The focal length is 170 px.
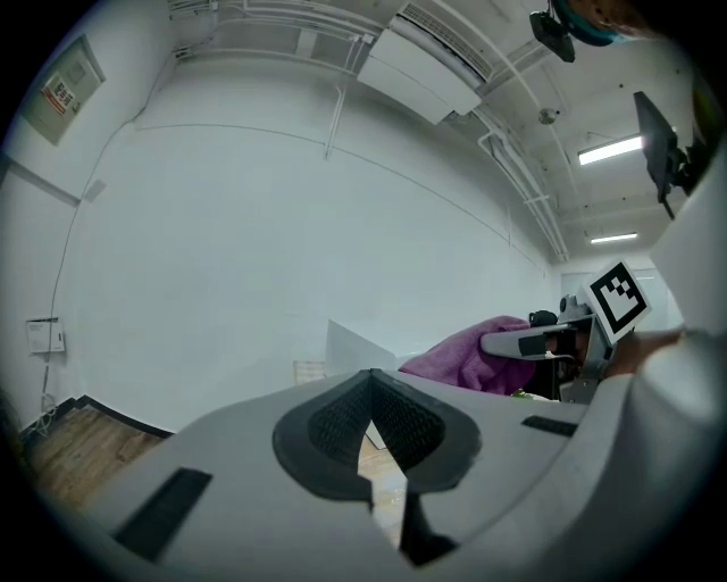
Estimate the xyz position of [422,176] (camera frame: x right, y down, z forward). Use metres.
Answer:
(0.506, -0.994, 1.343)

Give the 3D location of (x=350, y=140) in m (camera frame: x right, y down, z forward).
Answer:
(-0.114, -1.113, 1.060)

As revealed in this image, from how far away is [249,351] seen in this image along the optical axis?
80.6cm

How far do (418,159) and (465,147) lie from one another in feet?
3.792

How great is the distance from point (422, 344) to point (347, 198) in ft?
3.317

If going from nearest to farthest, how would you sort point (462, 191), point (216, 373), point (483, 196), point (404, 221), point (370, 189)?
point (216, 373) < point (370, 189) < point (404, 221) < point (462, 191) < point (483, 196)

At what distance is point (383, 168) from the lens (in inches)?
46.21

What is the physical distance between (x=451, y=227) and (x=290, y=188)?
1.394 m

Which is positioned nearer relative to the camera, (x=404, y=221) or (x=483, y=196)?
(x=404, y=221)

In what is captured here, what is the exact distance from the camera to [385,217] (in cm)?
117.3

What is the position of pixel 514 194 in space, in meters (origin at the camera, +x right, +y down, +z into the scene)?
(2.767, -1.728, 2.371)

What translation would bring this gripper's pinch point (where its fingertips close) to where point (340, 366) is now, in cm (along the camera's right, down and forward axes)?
(-9.3, 21.2, 43.3)

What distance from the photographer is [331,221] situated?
1.010m

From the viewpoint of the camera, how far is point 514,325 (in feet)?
0.542

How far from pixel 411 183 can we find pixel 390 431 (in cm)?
158.4

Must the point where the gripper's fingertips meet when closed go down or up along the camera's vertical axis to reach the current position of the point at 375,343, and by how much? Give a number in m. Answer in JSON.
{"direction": "down", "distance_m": 0.076}

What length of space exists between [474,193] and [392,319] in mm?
1831

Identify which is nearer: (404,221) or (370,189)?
(370,189)

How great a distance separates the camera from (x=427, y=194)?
136.1 cm

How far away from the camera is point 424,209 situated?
133.7cm

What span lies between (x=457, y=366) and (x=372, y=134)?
1.664 metres

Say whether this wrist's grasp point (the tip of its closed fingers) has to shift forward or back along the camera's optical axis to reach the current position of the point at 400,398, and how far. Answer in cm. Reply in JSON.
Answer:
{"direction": "back", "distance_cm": 3.1}

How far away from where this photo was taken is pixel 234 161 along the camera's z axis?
746mm

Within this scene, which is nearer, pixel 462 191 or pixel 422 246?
pixel 422 246

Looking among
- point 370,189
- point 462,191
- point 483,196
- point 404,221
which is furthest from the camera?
point 483,196

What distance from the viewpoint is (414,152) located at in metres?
1.317

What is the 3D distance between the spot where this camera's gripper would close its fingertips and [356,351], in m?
0.369
